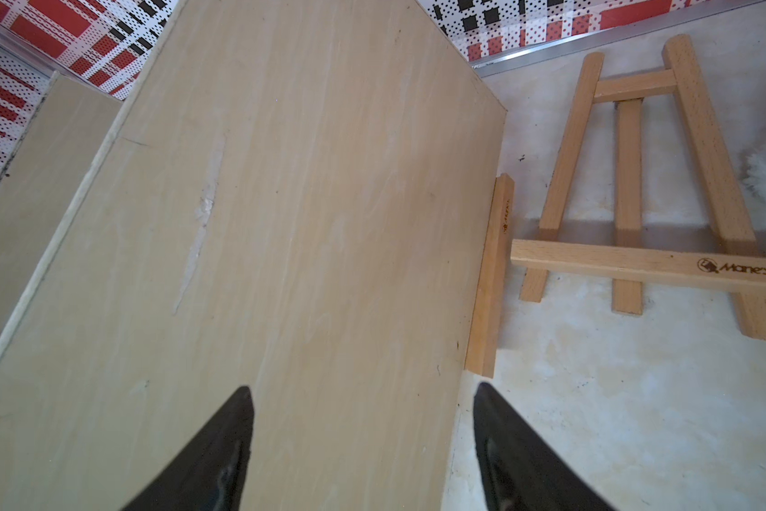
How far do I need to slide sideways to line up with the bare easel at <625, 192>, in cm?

26.5cm to the right

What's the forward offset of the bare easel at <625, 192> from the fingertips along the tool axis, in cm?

22.8cm

